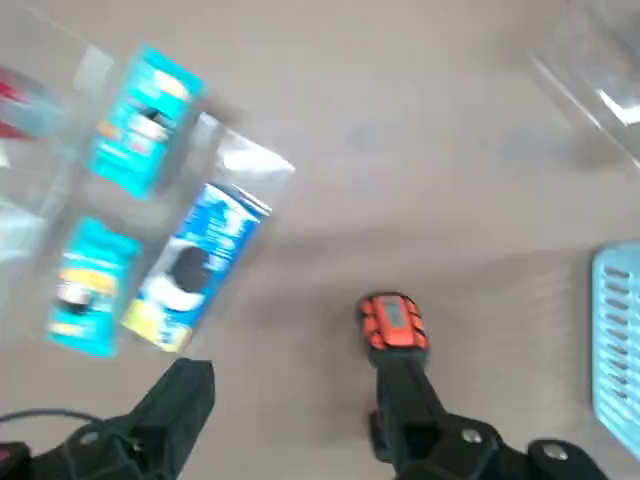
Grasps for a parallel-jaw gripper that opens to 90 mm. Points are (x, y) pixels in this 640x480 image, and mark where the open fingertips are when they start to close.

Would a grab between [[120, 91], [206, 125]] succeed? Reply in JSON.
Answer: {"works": true}

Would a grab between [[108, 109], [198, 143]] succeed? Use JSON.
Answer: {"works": true}

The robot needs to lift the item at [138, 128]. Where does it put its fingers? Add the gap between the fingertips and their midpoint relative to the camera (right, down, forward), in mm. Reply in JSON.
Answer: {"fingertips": [[117, 89], [190, 158]], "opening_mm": 90, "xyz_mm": [-159, -112, 362]}

